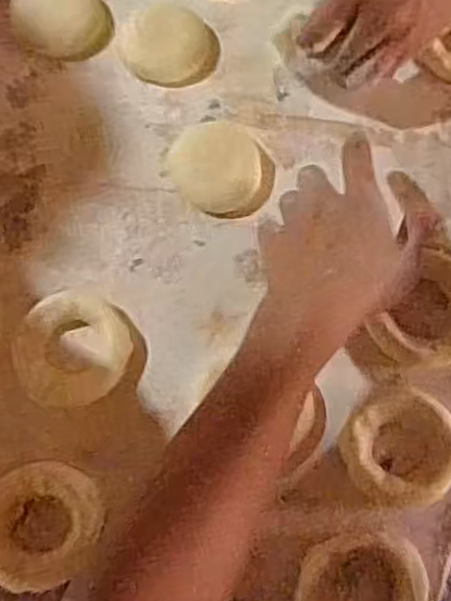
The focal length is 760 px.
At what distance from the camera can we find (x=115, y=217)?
21.82 inches

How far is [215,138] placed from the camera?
55.4 cm

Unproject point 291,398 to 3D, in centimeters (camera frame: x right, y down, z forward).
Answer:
(3.8, 5.5, 42.3)

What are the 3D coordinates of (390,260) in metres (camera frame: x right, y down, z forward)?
(0.099, -0.024, 0.445)

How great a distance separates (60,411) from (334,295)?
0.206m

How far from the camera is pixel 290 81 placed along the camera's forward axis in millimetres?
572

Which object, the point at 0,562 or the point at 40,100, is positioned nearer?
the point at 0,562

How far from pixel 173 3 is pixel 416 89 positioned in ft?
0.643

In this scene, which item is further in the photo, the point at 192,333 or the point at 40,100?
the point at 40,100

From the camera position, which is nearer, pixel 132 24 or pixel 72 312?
pixel 72 312

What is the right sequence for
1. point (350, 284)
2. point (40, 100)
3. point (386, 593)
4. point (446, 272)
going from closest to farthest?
point (350, 284)
point (386, 593)
point (446, 272)
point (40, 100)

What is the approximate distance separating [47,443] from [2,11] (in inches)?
12.89

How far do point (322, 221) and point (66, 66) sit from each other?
0.819 ft

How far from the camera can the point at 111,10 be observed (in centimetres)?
59.4

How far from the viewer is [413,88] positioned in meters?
0.571

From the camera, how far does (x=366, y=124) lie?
561 millimetres

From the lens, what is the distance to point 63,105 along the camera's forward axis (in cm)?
57.9

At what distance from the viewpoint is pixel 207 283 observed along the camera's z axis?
0.535 metres

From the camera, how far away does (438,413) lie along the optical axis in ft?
1.609

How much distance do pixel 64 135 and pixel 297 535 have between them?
0.329m

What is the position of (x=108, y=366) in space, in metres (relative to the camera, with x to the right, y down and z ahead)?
(-0.077, 0.044, 0.519)

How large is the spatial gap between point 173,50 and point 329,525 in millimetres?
363

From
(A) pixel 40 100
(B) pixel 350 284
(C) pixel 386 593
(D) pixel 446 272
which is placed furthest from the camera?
(A) pixel 40 100
